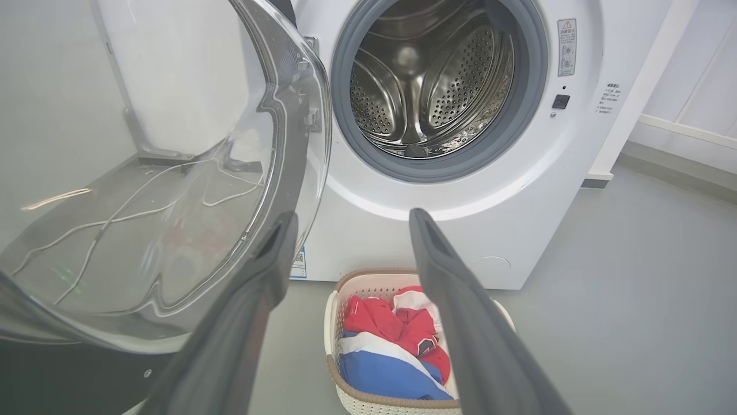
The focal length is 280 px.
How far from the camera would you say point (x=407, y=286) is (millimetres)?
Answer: 590 mm
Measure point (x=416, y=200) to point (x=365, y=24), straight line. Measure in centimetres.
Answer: 32.2 cm
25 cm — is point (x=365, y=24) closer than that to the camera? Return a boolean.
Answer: False
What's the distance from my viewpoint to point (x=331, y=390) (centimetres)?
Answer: 51.2 cm
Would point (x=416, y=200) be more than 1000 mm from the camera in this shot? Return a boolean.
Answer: False
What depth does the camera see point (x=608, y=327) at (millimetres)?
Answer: 659 mm
